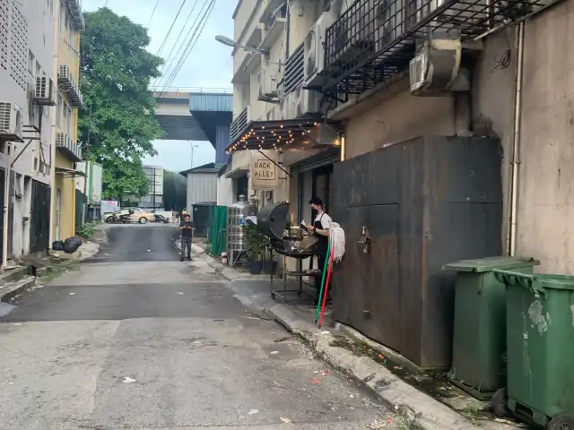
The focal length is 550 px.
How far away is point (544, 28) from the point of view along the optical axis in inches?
193

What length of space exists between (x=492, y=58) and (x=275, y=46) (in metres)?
10.7

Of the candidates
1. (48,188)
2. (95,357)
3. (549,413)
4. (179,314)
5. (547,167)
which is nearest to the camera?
(549,413)

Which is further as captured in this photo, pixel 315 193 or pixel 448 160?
pixel 315 193

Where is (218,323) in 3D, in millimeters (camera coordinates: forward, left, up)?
(8672, 1091, -1733)

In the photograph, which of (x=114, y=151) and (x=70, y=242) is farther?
(x=114, y=151)

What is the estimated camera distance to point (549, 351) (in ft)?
12.3

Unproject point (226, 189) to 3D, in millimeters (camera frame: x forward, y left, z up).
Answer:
(26266, 2916, 1231)

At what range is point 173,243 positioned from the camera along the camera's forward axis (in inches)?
1131

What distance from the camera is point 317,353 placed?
22.1ft

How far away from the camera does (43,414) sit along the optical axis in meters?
4.50

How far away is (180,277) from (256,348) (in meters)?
8.77

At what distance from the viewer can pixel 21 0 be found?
1339 cm

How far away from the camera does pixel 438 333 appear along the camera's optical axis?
5359mm

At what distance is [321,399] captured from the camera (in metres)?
5.06

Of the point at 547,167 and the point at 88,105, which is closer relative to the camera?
the point at 547,167

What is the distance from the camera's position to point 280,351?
6.94 metres

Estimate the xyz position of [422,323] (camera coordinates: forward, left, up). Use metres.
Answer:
(5.36, -1.34, -1.07)

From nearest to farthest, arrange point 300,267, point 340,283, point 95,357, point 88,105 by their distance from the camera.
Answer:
point 95,357
point 340,283
point 300,267
point 88,105

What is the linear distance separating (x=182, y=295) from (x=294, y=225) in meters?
3.01

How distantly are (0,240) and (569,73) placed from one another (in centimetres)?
1182

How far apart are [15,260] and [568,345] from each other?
44.7 ft

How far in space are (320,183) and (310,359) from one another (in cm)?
668
